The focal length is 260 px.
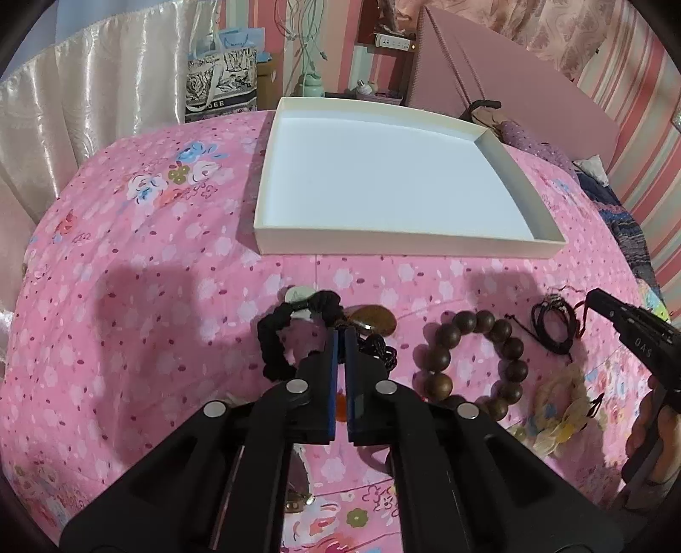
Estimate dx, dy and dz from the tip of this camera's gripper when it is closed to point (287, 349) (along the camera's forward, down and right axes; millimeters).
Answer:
(37, 17, -35)

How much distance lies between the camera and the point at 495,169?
32.4 centimetres

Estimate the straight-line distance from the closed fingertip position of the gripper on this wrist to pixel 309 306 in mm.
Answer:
51

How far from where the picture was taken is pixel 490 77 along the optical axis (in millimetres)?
803

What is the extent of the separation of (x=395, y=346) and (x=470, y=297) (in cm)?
8.5

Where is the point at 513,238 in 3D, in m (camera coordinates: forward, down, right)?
(0.205, -0.031, 0.161)

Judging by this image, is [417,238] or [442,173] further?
[442,173]

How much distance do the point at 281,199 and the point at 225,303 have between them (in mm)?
111

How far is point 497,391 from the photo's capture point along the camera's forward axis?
163mm

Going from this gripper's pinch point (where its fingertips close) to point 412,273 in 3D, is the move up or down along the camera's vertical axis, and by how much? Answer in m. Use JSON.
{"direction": "up", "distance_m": 0.033}

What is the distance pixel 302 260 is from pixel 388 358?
0.10 metres

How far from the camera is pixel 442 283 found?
0.21 meters

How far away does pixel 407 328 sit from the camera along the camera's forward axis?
0.608 feet

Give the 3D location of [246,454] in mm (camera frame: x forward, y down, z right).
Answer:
(49, 44, -22)

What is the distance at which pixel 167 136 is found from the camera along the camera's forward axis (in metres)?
0.28

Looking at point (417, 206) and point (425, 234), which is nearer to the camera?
point (425, 234)

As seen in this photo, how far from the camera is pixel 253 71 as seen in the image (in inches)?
22.46

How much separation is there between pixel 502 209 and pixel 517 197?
0.05 metres

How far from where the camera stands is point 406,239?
0.20 metres

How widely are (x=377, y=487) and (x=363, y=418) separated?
0.357ft

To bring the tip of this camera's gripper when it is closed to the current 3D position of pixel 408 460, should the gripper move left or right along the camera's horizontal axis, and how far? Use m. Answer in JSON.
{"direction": "right", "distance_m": 0.016}

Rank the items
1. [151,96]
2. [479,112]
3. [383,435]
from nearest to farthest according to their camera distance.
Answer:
[383,435] → [151,96] → [479,112]

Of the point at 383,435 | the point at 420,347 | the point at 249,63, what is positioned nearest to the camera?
the point at 383,435

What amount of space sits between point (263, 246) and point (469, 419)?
0.17 metres

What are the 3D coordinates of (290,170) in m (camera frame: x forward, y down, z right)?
(0.257, -0.106, -0.052)

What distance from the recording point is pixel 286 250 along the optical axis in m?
0.20

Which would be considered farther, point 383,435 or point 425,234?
point 425,234
